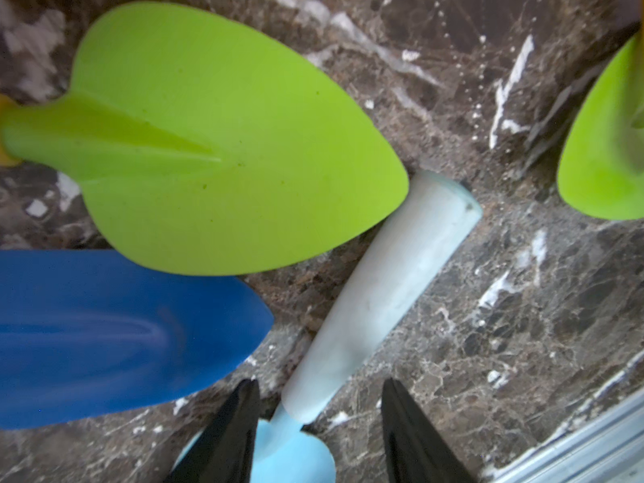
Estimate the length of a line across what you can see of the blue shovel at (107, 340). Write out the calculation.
Real size ≈ 5.8 cm
Edge pixels: (107, 250), (107, 413)
Size in pixels = 413 - 250 = 163 px
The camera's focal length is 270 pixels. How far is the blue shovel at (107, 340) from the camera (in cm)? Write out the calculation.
Distance from the camera = focal length · real size / size in pixels = 270 · 5.8 / 163 = 9.6 cm
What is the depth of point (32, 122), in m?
0.070
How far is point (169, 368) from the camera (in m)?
0.101
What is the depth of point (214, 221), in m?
0.092
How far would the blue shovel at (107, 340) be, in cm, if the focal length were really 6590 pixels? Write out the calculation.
Distance from the camera = focal length · real size / size in pixels = 6590 · 5.8 / 163 = 234.5 cm
